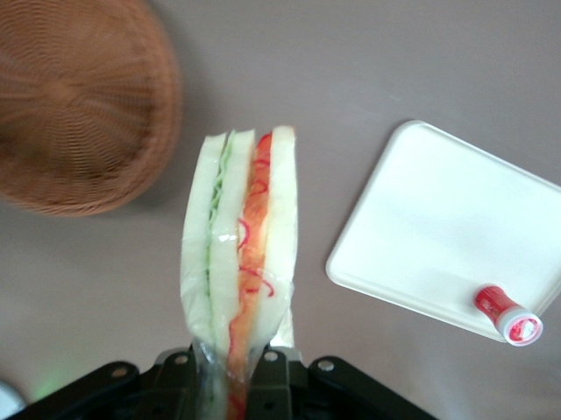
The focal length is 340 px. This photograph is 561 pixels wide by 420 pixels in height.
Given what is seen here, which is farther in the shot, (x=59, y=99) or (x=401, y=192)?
(x=401, y=192)

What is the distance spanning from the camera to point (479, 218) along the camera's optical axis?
0.506 metres

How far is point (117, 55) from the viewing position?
1.290 ft

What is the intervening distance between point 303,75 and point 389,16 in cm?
12.3

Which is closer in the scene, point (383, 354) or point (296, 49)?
point (296, 49)

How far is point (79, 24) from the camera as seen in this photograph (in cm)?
38.1

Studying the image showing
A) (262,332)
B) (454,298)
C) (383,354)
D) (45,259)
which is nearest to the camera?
(262,332)

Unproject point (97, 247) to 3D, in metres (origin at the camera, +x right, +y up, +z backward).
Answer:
(-0.271, -0.048, -0.494)

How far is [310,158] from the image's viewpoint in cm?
46.6

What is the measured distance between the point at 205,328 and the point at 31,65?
17.24 inches

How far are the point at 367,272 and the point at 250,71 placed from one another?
0.338m

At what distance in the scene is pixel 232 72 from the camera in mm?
422

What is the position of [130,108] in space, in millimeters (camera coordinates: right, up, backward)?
(-188, 131, -415)

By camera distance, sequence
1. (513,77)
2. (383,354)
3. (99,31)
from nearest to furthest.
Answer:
(99,31) < (513,77) < (383,354)

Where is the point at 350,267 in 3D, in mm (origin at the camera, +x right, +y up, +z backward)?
(104, -82, -526)

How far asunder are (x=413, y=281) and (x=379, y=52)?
342 millimetres

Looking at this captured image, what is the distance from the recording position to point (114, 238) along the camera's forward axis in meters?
0.491

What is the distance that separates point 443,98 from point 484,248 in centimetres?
24.2

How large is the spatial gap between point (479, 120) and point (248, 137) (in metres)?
0.418

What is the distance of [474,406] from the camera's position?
64.4cm

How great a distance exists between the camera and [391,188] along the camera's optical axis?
484 millimetres

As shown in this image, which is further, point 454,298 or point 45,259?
point 454,298

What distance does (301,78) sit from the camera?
42.9cm
